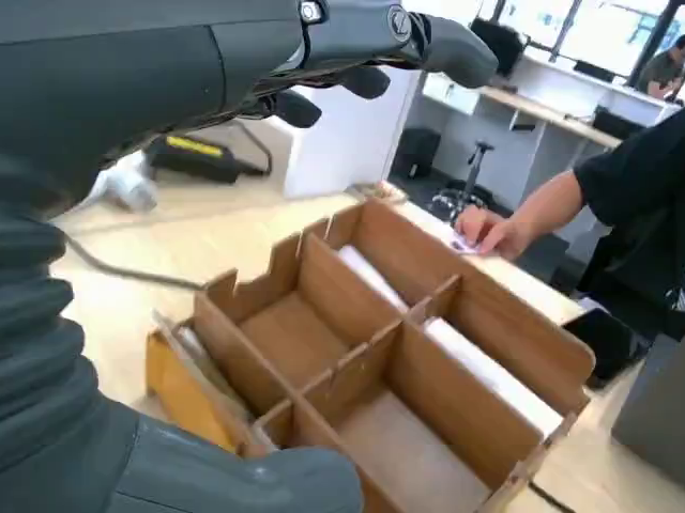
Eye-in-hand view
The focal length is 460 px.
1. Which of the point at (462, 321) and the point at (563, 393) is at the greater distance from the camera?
the point at (462, 321)
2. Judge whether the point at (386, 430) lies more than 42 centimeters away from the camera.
no
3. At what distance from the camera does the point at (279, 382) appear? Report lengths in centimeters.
~24.2 centimeters
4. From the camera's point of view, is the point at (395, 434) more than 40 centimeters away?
no
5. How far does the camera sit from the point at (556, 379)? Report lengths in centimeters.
~25.0 centimeters
